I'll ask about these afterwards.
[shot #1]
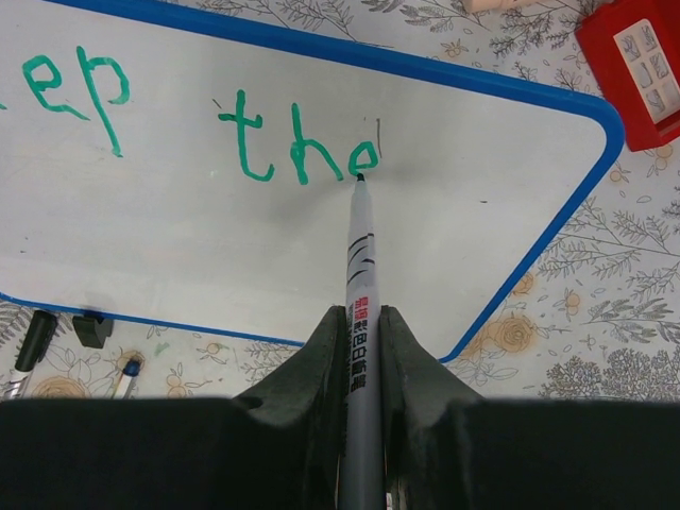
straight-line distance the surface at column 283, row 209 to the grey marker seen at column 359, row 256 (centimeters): 7.2
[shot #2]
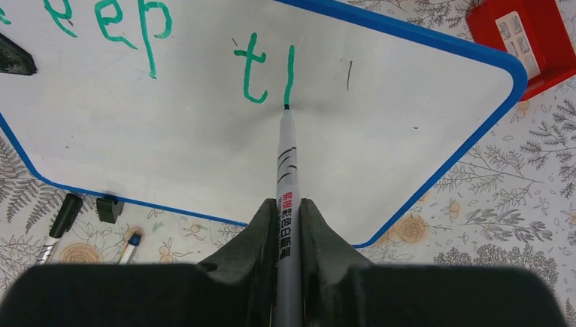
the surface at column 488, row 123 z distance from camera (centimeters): 18.1
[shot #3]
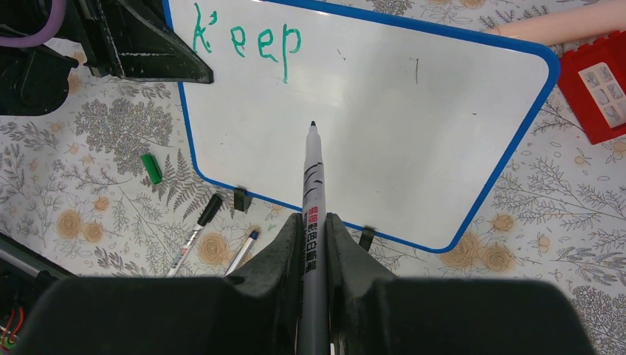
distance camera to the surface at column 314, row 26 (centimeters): 22.7
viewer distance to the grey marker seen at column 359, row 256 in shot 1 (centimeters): 14.7
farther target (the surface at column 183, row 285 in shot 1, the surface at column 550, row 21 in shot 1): surface at column 550, row 21 in shot 1
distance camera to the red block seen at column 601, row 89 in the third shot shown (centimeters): 34.8
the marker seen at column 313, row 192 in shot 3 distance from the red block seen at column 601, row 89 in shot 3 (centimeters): 39.1
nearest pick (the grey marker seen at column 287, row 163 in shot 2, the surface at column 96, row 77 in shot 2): grey marker seen at column 287, row 163 in shot 2
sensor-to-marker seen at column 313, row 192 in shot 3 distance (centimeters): 14.3
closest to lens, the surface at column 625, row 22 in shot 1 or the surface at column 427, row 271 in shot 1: surface at column 427, row 271 in shot 1
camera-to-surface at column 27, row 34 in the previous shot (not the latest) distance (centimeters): 16.2
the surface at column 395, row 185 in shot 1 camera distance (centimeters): 18.9
